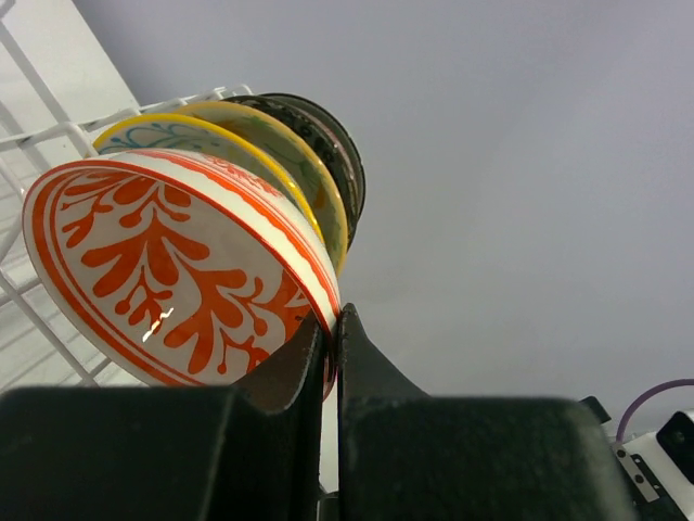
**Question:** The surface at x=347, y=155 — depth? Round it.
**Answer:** Somewhere near 9 inches.

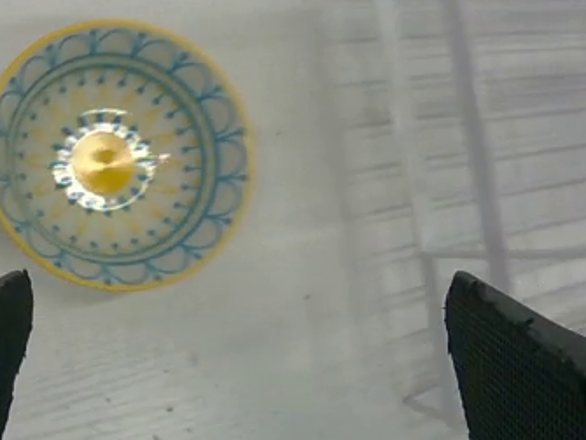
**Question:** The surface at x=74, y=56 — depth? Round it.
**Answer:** Somewhere near 12 inches.

